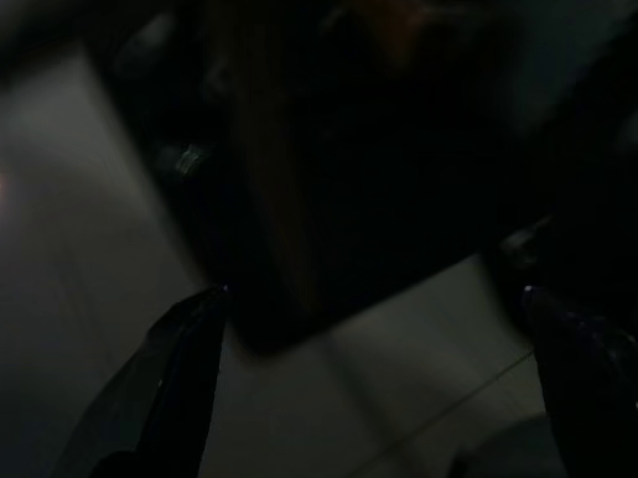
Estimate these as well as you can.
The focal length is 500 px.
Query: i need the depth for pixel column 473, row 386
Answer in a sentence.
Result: In this image, the depth of pixel column 473, row 386 is roughly 86 centimeters.
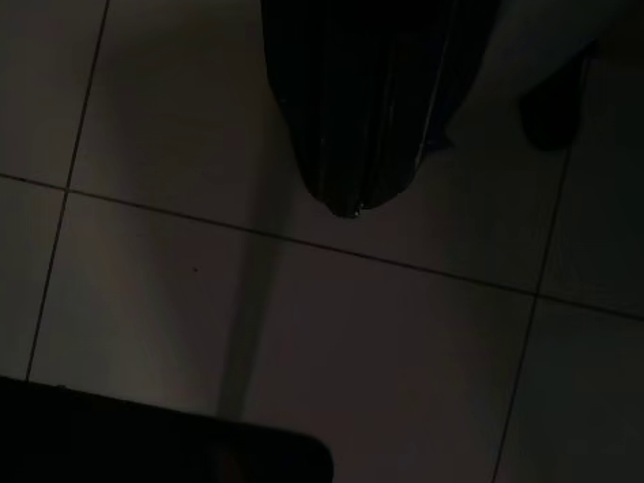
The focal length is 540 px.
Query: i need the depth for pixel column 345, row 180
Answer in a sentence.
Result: In this image, the depth of pixel column 345, row 180 is roughly 9 centimeters.
